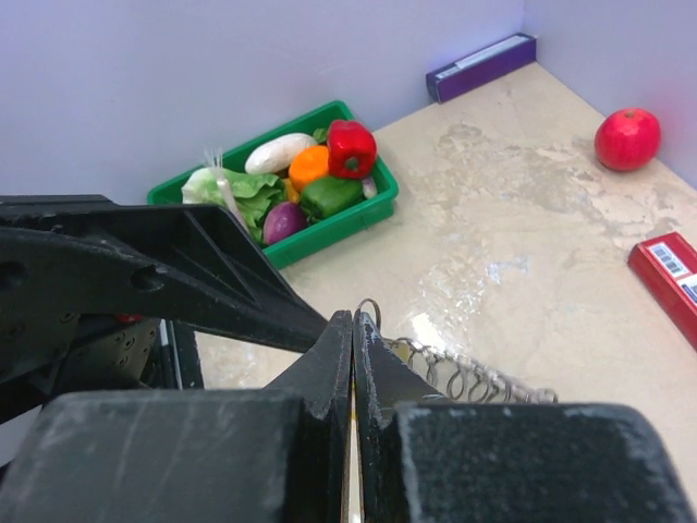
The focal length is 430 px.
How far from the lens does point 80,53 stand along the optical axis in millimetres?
553

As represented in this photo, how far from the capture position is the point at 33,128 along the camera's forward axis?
59.7 centimetres

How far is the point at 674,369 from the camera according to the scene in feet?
1.488

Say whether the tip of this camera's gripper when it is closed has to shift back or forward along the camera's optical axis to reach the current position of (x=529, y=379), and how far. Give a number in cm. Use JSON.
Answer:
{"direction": "forward", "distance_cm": 33.6}

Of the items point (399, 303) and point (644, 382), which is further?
point (399, 303)

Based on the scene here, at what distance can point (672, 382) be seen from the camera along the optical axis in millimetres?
448

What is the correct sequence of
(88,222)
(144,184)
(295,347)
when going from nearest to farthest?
(88,222)
(295,347)
(144,184)

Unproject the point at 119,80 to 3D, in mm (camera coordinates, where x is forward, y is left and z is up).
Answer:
(591, 332, 262)

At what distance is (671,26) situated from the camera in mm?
491

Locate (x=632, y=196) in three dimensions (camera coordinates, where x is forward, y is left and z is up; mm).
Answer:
(570, -370, 96)

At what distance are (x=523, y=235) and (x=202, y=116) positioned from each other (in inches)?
20.41

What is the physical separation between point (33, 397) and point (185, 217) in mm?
85

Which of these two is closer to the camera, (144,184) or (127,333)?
(127,333)

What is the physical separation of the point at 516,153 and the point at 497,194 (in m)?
0.085

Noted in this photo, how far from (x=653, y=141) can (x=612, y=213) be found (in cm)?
10.2

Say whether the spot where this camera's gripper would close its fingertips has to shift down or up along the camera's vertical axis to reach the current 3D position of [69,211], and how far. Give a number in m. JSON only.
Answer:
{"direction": "up", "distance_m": 0.033}

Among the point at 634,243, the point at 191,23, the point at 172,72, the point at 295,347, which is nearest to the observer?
the point at 295,347

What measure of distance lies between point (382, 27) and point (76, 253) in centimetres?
68.4

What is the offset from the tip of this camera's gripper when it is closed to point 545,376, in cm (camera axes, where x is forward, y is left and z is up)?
(33.3, -21.4, -10.5)

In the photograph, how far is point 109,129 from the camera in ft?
2.087

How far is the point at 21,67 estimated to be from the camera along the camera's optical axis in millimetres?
540

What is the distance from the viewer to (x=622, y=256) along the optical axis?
53.1cm

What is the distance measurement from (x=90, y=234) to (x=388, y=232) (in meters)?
0.531

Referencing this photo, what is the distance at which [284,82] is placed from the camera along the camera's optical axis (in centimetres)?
68.0

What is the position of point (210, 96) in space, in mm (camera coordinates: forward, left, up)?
(655, 225, 264)

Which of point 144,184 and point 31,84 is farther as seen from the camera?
point 144,184

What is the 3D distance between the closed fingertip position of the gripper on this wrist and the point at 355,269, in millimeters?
469
